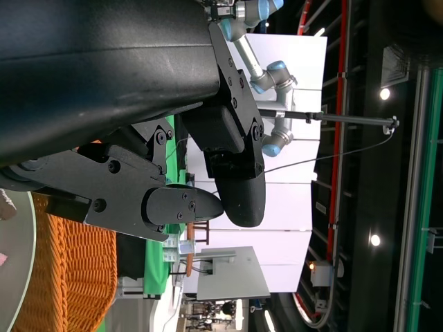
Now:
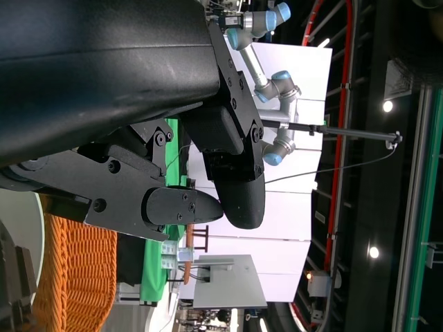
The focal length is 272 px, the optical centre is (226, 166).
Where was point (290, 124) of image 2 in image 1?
[286, 113]
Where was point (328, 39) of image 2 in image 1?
[323, 29]
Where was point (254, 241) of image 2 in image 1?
[255, 233]
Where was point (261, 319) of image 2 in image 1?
[266, 310]
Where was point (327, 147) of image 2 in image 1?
[326, 137]
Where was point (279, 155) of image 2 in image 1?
[277, 146]
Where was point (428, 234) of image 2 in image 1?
[429, 220]
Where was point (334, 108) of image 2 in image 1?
[331, 98]
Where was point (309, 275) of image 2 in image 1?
[311, 265]
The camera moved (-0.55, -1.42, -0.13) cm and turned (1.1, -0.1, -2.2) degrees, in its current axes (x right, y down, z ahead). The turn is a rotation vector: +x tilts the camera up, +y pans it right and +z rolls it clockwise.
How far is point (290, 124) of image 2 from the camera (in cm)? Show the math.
In image 1: (286, 113)
Lens distortion: small
With the camera's turn undone = (286, 113) rotated by (-1.1, 0.1, 2.2) degrees = (288, 121)
Shift in y = 121 - 124 = -3 px, too small to triangulate
Estimated depth ≈ 93.6 cm
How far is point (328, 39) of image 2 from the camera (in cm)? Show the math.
In image 1: (323, 29)
Lens distortion: small
With the camera's turn undone = (323, 29) rotated by (-1.1, 0.1, 2.2) degrees = (328, 39)
Shift in x = 328 - 328 = 0 px, too small to triangulate
Estimated depth ≈ 543.9 cm
